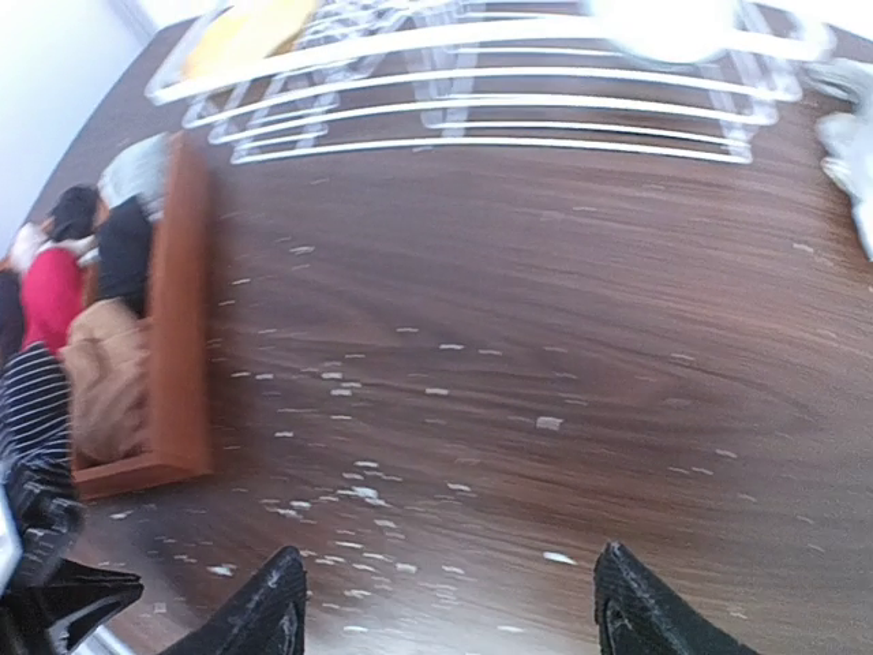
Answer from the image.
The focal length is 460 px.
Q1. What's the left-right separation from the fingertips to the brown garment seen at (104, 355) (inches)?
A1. 8.2 to the left

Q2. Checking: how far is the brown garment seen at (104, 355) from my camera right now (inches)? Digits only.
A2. 9.1

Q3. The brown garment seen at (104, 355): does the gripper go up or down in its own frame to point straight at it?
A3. down

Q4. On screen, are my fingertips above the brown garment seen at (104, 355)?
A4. no

